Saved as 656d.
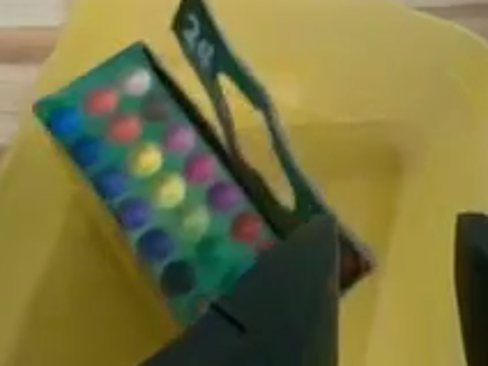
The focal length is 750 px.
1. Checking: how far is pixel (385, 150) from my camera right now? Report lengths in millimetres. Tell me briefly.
Approximately 275 mm.
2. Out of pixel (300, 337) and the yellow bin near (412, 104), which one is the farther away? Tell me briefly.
My answer is the yellow bin near (412, 104).
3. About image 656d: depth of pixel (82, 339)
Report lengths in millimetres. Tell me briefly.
It's about 239 mm away.
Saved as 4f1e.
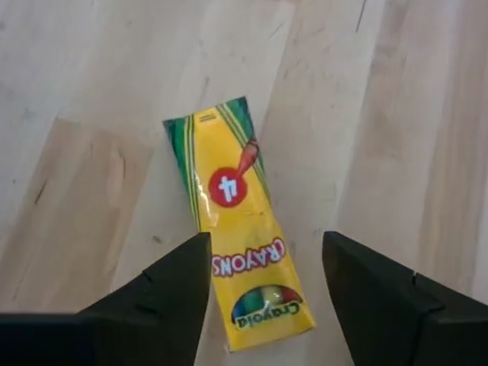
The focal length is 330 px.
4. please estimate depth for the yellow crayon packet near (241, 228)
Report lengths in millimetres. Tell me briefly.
Its depth is about 124 mm.
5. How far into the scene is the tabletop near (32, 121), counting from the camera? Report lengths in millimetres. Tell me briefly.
The camera is 135 mm from the tabletop near (32, 121).
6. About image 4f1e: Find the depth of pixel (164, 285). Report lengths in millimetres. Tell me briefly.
About 67 mm from the camera.
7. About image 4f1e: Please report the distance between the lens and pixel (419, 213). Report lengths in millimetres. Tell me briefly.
Maybe 163 mm.
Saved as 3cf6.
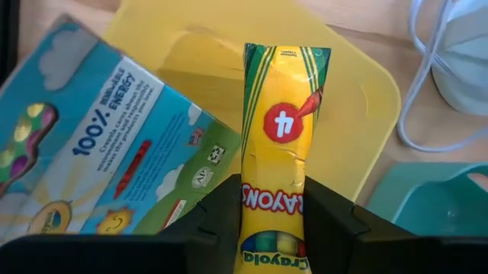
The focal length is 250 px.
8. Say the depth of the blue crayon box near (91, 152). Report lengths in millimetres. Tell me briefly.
I'd say 79 mm.
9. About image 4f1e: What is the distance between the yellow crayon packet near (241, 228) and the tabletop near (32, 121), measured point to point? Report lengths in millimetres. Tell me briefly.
The distance is about 97 mm.
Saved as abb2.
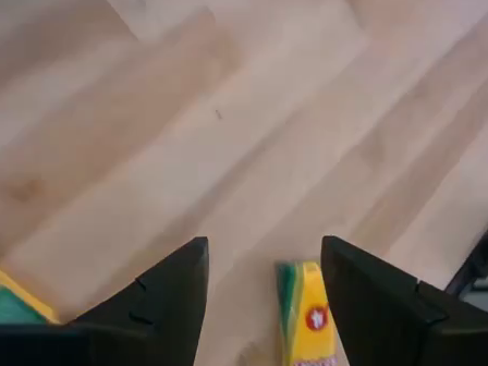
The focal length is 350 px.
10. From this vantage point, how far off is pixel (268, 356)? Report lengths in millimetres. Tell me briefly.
222 mm.
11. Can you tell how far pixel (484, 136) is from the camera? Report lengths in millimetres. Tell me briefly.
Its depth is about 298 mm.
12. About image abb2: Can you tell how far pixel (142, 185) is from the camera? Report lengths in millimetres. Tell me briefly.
About 196 mm from the camera.
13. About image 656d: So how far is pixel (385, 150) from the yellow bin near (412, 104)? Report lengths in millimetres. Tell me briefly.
Looks like 22 mm.
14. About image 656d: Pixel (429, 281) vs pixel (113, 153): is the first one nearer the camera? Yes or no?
no
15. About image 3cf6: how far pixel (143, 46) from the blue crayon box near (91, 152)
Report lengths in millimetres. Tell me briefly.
About 98 mm, straight-line.
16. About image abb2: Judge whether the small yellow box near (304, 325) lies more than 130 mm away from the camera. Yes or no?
yes
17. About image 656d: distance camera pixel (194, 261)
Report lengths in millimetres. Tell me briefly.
Roughly 173 mm.
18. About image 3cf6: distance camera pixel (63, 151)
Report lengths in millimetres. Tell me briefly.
It's roughly 72 mm from the lens.
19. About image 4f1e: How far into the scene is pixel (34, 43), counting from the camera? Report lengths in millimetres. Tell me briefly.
The depth is 138 mm.
